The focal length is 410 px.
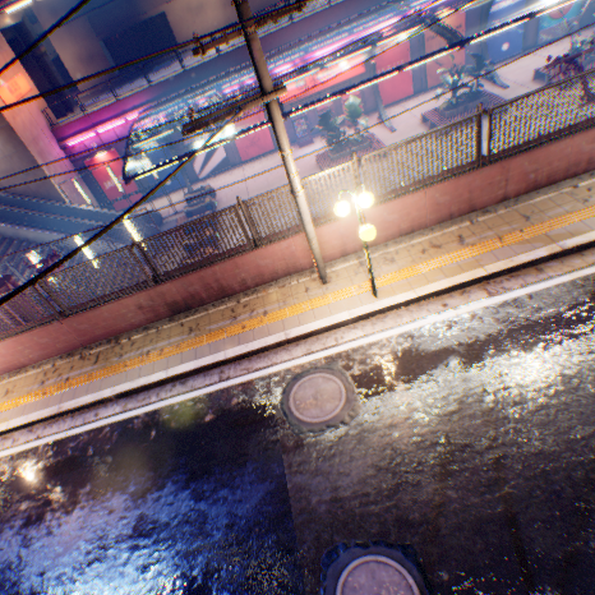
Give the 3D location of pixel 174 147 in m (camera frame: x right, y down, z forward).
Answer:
(-8.84, -10.54, 28.72)

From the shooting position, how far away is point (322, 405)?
738 cm

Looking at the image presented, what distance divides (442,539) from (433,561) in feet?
0.99

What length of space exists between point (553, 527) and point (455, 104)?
2554 cm

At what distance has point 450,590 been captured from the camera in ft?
16.4

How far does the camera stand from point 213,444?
24.0ft

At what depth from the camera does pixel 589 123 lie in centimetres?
901

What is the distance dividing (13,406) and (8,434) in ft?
2.28

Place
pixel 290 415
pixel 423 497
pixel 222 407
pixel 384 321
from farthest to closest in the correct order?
pixel 384 321, pixel 222 407, pixel 290 415, pixel 423 497

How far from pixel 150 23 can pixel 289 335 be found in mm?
48236

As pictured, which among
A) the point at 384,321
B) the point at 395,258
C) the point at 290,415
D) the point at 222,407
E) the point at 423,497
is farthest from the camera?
the point at 395,258

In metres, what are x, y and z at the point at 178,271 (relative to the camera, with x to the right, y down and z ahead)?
(-2.80, -0.59, 9.27)

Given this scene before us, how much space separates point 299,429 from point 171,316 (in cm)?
475

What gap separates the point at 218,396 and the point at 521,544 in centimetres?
536

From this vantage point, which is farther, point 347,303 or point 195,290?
point 195,290

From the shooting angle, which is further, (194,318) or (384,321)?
(194,318)

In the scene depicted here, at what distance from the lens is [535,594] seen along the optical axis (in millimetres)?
4832

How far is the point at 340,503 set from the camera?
6.04m

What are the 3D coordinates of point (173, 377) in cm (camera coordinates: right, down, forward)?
(-276, 177, 865)

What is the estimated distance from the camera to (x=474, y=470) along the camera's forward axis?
5978mm

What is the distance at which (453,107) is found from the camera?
26049 millimetres

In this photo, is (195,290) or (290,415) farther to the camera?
(195,290)

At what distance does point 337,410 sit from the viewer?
723cm
